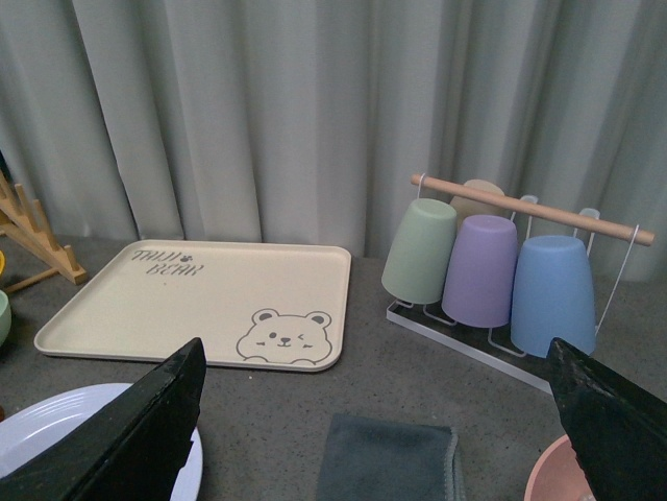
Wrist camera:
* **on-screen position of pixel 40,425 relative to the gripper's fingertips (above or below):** Below
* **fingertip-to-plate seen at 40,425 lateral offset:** Left 289 mm
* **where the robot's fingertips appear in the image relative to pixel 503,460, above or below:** Above
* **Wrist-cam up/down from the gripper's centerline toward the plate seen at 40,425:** Down
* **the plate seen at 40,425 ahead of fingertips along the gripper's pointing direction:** 181 mm
